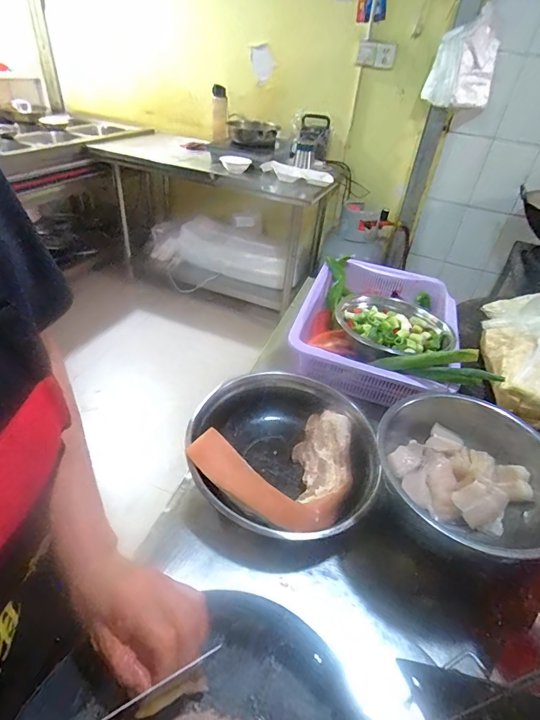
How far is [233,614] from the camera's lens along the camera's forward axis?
0.389 meters

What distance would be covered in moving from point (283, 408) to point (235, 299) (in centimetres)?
160.2

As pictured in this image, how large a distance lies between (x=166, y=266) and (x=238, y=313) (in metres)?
0.500

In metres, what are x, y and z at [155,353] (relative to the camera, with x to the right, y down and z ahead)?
(-0.647, -0.039, 2.213)

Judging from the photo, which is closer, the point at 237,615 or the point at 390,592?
the point at 237,615

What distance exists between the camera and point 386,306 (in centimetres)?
76.4

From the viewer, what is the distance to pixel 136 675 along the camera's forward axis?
0.304 m

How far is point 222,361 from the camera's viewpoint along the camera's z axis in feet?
7.037

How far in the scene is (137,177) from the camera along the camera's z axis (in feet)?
6.820

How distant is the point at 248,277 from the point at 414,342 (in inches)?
60.33

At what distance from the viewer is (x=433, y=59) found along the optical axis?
5.648ft

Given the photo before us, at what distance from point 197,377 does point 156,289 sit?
1.921 ft

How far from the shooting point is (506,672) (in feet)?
1.281

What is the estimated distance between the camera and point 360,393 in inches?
27.20

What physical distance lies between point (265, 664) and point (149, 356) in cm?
198.7

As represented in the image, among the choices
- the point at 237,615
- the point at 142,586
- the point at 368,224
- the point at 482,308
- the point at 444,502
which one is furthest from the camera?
the point at 368,224

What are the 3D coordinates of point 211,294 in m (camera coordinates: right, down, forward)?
(-0.328, -0.371, 2.205)

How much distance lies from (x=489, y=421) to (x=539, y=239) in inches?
67.72

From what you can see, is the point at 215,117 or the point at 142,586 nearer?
the point at 142,586

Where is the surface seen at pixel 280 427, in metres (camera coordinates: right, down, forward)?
(0.017, 0.109, 0.624)

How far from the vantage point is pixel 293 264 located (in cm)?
196.5

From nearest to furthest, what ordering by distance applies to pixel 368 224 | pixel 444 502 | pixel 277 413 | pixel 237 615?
pixel 237 615, pixel 444 502, pixel 277 413, pixel 368 224

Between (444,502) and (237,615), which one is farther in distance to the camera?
(444,502)
